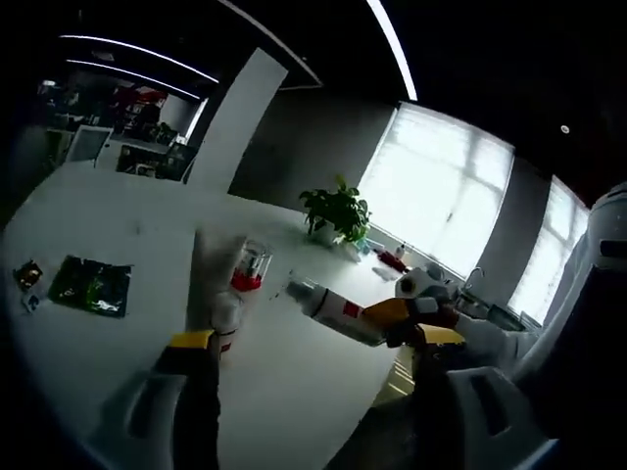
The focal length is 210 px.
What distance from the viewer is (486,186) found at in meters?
1.765

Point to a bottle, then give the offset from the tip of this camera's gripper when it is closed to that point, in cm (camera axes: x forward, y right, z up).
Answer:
[328, 304], offset (6.3, 1.3, -1.5)

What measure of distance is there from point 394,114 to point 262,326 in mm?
2984

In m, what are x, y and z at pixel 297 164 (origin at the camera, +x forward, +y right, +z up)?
(3.075, -0.307, 1.089)

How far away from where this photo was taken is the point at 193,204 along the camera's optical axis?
731 millimetres

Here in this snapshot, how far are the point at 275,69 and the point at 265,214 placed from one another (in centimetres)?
263.2

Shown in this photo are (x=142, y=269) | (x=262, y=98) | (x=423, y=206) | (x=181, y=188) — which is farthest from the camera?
(x=262, y=98)

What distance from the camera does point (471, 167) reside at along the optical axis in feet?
6.129

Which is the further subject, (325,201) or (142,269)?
(325,201)

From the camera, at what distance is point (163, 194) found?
2.146 feet

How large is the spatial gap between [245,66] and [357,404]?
3.238 meters

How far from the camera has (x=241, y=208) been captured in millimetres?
1027

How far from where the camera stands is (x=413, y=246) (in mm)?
2237

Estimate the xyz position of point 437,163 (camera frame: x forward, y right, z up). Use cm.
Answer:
(211.4, 147.7, 88.4)

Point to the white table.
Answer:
(118,343)

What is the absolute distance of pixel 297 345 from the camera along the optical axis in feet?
1.085

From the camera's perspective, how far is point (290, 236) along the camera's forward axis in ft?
3.143

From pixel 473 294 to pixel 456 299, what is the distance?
0.358 m

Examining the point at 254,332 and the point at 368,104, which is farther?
the point at 368,104
